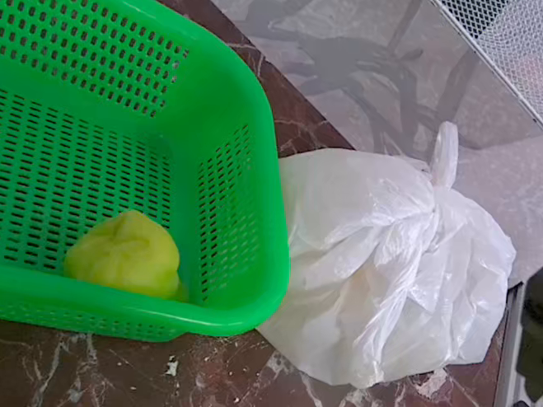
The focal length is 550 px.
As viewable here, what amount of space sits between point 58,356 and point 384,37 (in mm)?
535

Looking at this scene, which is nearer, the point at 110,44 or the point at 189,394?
the point at 189,394

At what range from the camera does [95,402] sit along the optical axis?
374 millimetres

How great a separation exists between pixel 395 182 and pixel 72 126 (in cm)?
26.5

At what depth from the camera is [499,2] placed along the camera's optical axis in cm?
56.1

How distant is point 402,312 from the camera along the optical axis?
1.362 feet

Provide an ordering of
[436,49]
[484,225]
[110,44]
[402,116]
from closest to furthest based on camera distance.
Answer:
[484,225], [110,44], [436,49], [402,116]

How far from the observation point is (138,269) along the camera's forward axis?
0.371 m

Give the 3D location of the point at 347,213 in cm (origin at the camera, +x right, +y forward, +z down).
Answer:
(5.9, 41.2, 0.8)

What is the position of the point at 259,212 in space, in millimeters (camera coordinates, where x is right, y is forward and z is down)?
(-6, 427, 8)

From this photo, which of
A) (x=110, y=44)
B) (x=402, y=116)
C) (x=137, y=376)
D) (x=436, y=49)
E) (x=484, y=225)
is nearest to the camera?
(x=137, y=376)

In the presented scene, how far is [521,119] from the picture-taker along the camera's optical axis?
690mm

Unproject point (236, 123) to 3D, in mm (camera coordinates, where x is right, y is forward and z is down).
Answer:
(-26, 497, -61)

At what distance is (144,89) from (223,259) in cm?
16.5

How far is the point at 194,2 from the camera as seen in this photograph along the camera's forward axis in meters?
0.716

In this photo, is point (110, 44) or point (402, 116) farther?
point (402, 116)

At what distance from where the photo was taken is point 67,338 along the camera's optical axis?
390mm

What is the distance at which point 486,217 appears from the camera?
42.8cm

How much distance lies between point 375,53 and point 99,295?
538 millimetres

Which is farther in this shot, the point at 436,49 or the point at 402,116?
the point at 402,116

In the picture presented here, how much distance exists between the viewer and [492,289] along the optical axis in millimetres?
456

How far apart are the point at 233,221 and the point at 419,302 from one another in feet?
0.523

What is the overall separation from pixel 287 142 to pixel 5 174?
0.306 m
